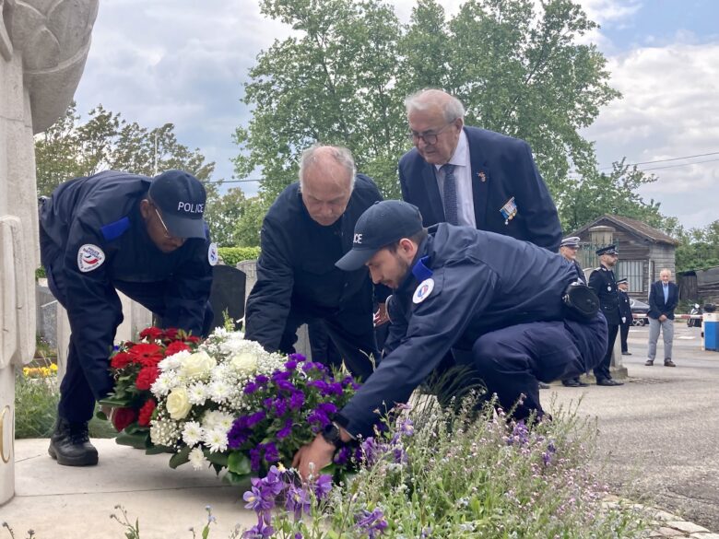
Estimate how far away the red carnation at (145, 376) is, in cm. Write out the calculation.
Endpoints: (156, 365), (139, 390)
Real span ≈ 12.8 cm
Apparent span = √((156 − 139)² + (390 − 365)²) = 30 px
Focal length ≈ 870 px
Distance from the camera = focal length × real span / apparent span = 870 × 12.8 / 30 = 371.2 cm
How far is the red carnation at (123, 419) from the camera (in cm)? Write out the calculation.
Endpoints: (120, 407), (120, 432)
Real span ≈ 11.2 cm
Apparent span = 432 − 407 = 25 px
Distance from the camera = focal length × real span / apparent span = 870 × 11.2 / 25 = 389.8 cm
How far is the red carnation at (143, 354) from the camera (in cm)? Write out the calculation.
Endpoints: (129, 352), (162, 353)
Real span ≈ 14.9 cm
Apparent span = √((162 − 129)² + (353 − 352)²) = 33 px
Distance from the camera = focal length × real span / apparent span = 870 × 14.9 / 33 = 392.8 cm
